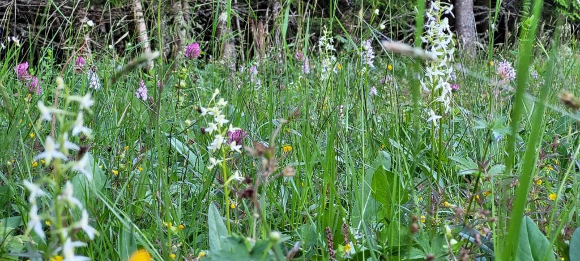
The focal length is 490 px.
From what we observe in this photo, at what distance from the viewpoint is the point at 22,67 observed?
8.50ft

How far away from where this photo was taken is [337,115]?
136 centimetres

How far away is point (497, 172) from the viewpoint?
1.13 metres

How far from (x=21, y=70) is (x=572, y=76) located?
9.51 feet

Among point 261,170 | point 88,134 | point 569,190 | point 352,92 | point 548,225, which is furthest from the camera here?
point 352,92

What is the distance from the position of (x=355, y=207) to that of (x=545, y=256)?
493 mm

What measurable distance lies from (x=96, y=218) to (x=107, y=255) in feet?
0.26

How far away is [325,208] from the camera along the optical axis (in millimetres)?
1201

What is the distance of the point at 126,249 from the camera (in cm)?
95

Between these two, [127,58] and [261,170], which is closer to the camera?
[261,170]

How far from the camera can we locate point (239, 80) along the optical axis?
3.02 meters

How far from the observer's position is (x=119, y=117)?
204 centimetres

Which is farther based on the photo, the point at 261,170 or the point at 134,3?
the point at 134,3

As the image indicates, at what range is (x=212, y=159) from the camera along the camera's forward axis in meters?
0.86

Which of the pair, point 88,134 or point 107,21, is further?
point 107,21

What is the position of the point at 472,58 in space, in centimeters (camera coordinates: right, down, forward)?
(175, -69, 476)

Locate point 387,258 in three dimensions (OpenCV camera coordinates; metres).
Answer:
(0.19, 0.24, 0.94)

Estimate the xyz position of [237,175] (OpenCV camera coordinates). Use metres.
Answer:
(-0.09, 0.08, 0.86)

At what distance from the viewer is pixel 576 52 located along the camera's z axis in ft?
6.98

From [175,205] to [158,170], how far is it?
16 centimetres

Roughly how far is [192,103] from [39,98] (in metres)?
0.88

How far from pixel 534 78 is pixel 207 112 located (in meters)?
2.86

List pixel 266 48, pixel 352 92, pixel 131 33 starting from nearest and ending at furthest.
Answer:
1. pixel 352 92
2. pixel 266 48
3. pixel 131 33
